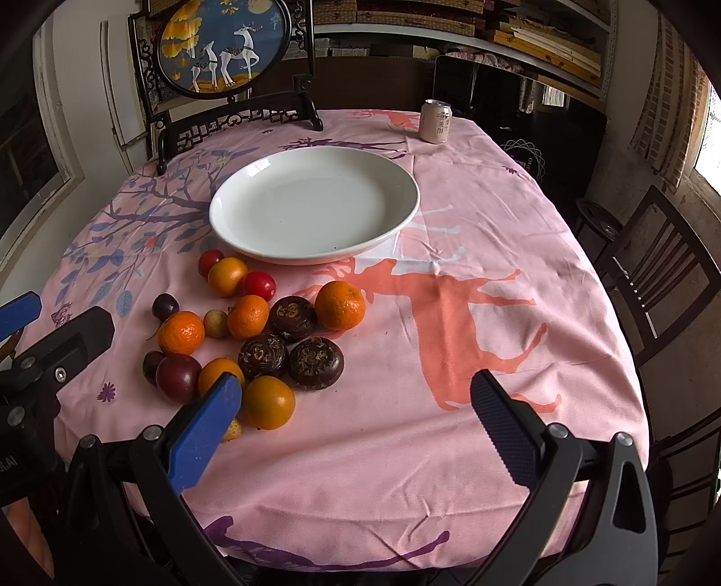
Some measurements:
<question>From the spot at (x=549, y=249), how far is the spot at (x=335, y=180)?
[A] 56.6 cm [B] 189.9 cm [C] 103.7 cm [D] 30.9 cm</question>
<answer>D</answer>
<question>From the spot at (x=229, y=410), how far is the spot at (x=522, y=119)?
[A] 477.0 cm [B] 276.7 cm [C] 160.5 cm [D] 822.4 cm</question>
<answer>B</answer>
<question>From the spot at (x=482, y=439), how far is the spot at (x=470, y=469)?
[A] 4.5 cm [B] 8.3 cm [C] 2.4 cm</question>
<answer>C</answer>
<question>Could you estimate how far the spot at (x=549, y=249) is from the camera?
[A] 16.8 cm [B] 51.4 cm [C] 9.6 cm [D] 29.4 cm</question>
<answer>D</answer>
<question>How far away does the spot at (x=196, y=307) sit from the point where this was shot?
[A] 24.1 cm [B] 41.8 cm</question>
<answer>A</answer>
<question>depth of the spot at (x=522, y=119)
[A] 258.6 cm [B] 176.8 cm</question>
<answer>B</answer>
